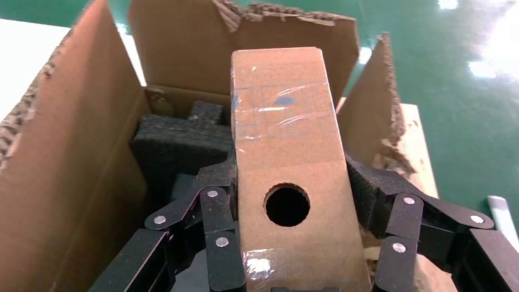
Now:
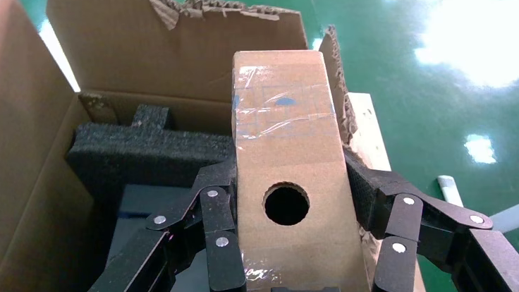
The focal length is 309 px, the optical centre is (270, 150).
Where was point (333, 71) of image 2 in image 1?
[383, 75]
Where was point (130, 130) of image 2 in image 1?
[187, 123]
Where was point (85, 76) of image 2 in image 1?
[152, 73]
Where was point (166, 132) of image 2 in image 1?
[218, 127]
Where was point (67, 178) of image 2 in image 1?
[129, 163]
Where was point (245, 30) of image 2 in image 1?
[300, 35]
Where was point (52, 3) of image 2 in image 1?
[134, 7]
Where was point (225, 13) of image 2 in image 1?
[283, 18]
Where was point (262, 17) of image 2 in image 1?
[318, 23]
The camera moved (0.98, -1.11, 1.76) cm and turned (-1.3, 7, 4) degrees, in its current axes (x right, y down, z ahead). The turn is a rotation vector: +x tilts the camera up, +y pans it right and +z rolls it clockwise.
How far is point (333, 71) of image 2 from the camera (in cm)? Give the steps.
Same point in image 1: (383, 75)
Lens distortion: small
Without the rotation = (383, 75) rotated by (1.3, -7, -4) degrees = (337, 64)
Parallax in y = 64 − 71 = -7 px, too small to triangulate
Depth by eye ≈ 29.2 cm
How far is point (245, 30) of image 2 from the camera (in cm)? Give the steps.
Same point in image 1: (300, 35)
Lens distortion: small
Without the rotation = (300, 35) rotated by (1.3, -7, -4) degrees = (254, 27)
Parallax in x = 254 − 245 = 9 px, too small to triangulate
Depth by eye ≈ 33.7 cm
